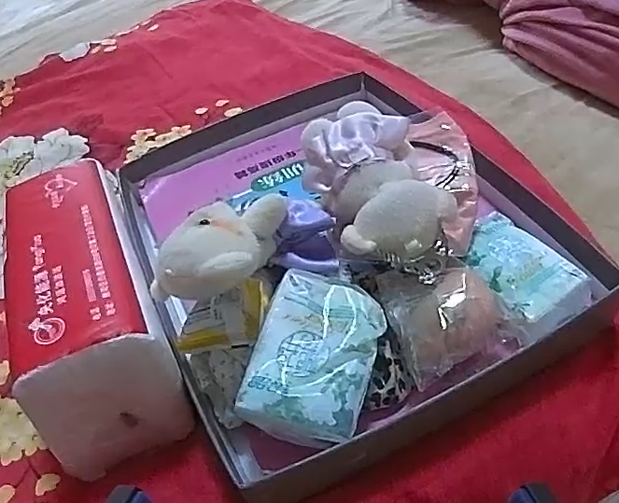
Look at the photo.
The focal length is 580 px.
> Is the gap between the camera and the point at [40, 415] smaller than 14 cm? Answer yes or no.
no
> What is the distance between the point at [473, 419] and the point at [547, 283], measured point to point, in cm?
approx. 8.0 cm
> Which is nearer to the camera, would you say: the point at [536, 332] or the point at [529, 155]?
the point at [536, 332]
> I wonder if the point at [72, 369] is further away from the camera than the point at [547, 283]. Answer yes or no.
no
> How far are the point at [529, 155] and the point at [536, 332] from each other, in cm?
approx. 19.3 cm
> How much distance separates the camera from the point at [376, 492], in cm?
approx. 24.7 cm
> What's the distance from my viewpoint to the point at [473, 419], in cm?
approx. 26.2 cm
